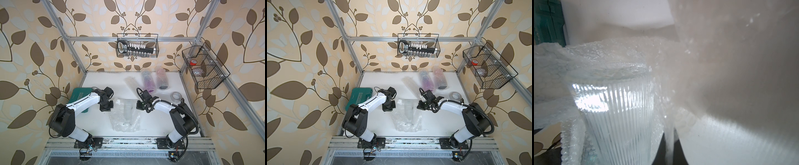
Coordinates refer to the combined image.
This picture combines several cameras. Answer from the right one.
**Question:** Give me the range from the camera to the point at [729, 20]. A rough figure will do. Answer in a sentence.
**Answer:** In this image, the depth of the point at [729, 20] is roughly 8 centimetres.

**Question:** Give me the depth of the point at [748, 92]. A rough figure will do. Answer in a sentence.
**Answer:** Seen from the camera, the point at [748, 92] lies at a depth of 8 centimetres.

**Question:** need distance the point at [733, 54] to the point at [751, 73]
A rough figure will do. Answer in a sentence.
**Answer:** The point at [751, 73] lies at a distance from the point at [733, 54] of about 2 centimetres.

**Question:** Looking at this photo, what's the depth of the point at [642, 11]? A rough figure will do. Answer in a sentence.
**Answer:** The distance from the camera to the point at [642, 11] is 12 centimetres.

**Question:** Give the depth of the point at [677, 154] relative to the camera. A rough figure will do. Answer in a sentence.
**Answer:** The point at [677, 154] lies at roughly 6 centimetres from the camera.

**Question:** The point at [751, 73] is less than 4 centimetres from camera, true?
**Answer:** no

